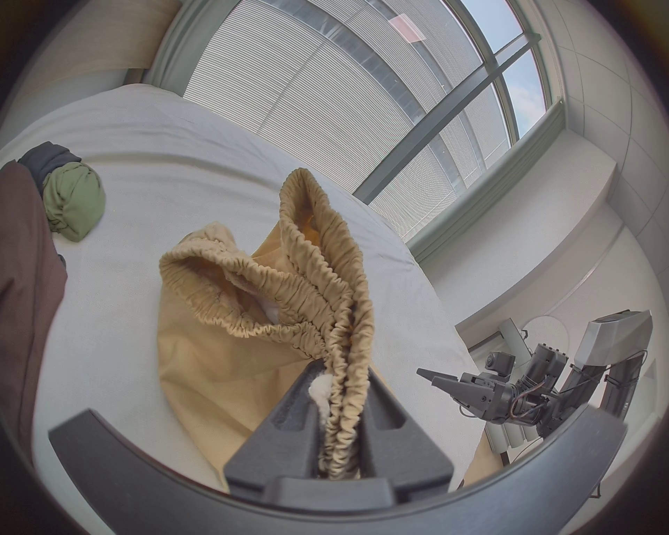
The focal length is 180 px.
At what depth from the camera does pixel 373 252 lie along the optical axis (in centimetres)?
67.8

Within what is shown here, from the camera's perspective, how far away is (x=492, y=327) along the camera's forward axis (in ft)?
5.502

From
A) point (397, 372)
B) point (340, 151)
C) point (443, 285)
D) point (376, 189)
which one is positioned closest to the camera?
point (397, 372)

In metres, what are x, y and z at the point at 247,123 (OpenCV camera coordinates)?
(-0.505, -0.844, 0.811)

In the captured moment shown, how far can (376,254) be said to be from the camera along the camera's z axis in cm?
69.7

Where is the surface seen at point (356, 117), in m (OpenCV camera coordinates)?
(0.141, -0.965, 0.942)

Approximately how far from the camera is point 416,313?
58.9 cm

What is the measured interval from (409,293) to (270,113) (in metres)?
1.207

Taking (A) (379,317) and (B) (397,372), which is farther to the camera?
(A) (379,317)

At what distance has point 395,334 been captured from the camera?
413 millimetres

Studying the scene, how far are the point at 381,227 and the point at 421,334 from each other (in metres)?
0.752

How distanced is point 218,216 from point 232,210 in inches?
1.58

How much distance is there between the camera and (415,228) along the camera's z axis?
5.441 feet

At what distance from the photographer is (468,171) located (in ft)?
4.205

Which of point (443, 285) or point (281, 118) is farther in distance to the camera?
point (443, 285)

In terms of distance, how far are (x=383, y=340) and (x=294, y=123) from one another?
1207 mm

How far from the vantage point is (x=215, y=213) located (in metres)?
0.279

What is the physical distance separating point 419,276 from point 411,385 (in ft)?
2.474

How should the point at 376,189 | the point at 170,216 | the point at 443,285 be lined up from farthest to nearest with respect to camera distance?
the point at 443,285 > the point at 376,189 > the point at 170,216

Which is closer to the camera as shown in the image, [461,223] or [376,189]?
[376,189]

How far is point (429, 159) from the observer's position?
3.801 feet

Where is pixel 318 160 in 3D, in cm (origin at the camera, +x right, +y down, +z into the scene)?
(-10.9, -73.5, 111.5)

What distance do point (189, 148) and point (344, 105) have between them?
0.979 meters
